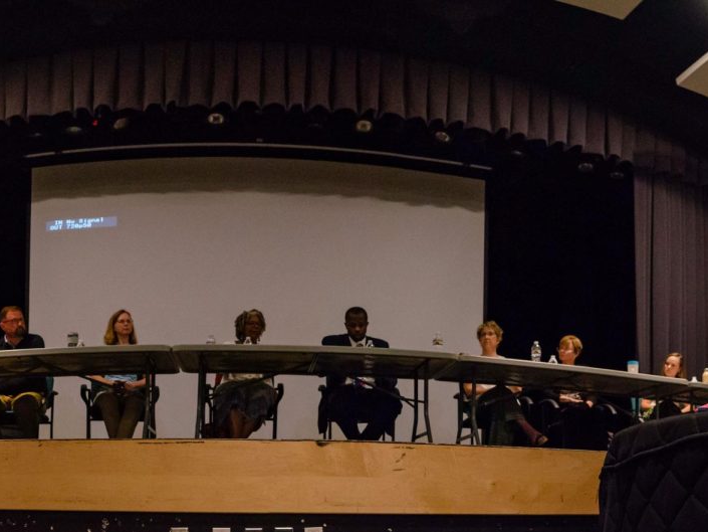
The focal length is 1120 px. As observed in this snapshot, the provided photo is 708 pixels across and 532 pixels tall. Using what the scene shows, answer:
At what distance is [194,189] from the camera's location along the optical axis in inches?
296

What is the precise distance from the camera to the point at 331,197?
761 centimetres

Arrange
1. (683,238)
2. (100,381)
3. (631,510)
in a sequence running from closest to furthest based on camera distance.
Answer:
(631,510) < (100,381) < (683,238)

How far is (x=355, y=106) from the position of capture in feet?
21.5

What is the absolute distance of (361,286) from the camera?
7.54 m

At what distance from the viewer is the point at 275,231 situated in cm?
753

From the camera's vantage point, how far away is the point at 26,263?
7.61 meters

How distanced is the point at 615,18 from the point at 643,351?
2475 millimetres

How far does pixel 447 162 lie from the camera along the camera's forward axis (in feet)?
25.4

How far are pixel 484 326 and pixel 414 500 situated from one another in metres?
2.49

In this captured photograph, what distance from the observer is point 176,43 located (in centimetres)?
649

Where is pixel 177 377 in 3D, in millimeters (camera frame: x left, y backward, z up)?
(1170, -7351, -739)

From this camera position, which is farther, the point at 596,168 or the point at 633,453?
the point at 596,168

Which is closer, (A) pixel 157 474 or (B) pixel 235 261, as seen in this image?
(A) pixel 157 474

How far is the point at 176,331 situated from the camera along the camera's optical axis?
740 cm

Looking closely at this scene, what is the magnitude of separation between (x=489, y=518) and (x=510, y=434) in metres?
1.59

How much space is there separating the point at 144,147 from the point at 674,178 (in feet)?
11.8

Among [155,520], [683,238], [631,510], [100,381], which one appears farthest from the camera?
[683,238]

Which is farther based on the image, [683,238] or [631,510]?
[683,238]

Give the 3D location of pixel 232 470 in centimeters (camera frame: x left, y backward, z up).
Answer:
(41, -377, -69)

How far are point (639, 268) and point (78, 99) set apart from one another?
3837 millimetres

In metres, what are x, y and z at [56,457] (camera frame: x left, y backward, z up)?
(1.01, -3.76, -0.65)

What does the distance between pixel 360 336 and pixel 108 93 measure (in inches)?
81.9
